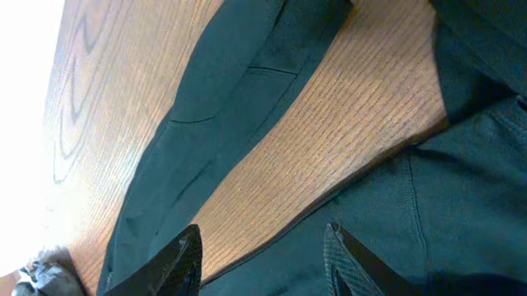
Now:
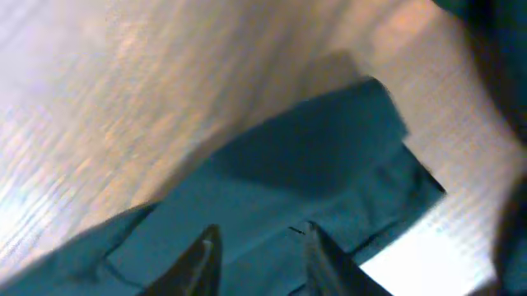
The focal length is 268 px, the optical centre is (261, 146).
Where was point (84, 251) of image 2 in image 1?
[180, 137]
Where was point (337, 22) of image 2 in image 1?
out of view
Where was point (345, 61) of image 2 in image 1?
out of view
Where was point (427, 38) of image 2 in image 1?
out of view
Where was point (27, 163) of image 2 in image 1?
[146, 87]
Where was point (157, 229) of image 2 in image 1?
[216, 114]
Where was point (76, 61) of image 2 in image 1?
[162, 12]
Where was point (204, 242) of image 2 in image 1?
on the gripper
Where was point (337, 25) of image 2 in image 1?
out of view
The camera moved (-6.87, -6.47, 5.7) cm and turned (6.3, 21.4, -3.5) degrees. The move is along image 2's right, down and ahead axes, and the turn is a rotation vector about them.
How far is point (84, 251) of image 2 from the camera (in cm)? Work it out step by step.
Same point in image 1: (180, 137)
Lens distortion: small
With the camera's turn undone = (180, 137) rotated by (-6.3, -21.4, 3.5) degrees = (50, 159)
Shift in y = 159 - 251 = -92 px
Pixels from centre = 159 - 146 = 13 px
Depth = (focal length · move down - pixels from centre · move ahead) / shift = (268 · (-6.47) - 13 · 5.7) / (-92) = (-1733.96 - 74.1) / (-92) = -1808.06 / (-92) = 19.7 cm
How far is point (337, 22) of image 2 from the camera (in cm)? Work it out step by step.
Same point in image 1: out of view, so can't triangulate
Depth by eye ≈ 14.7 cm
